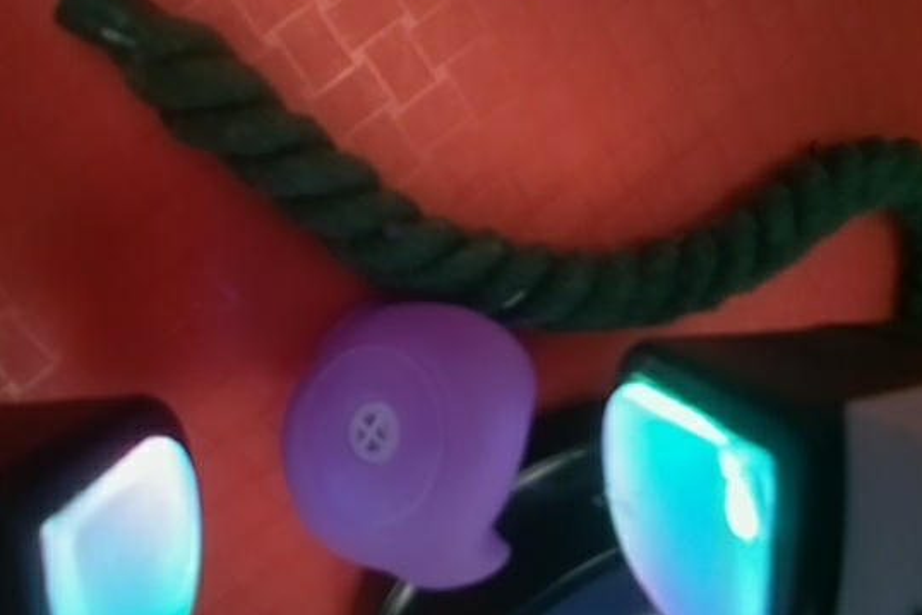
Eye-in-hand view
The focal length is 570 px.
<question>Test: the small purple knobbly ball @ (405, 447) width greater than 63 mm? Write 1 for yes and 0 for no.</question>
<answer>0</answer>
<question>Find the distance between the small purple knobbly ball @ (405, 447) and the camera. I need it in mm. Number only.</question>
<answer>62</answer>
